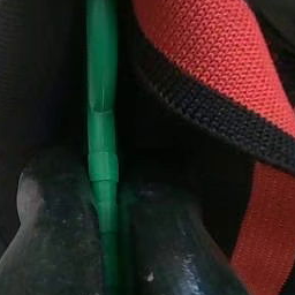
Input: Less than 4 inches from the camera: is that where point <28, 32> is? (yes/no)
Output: yes
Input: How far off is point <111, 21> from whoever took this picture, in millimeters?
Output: 81
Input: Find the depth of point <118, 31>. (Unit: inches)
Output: 3.3
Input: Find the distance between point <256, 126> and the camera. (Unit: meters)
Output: 0.080
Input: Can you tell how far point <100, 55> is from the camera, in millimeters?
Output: 84
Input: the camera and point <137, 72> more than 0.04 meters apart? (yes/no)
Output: yes
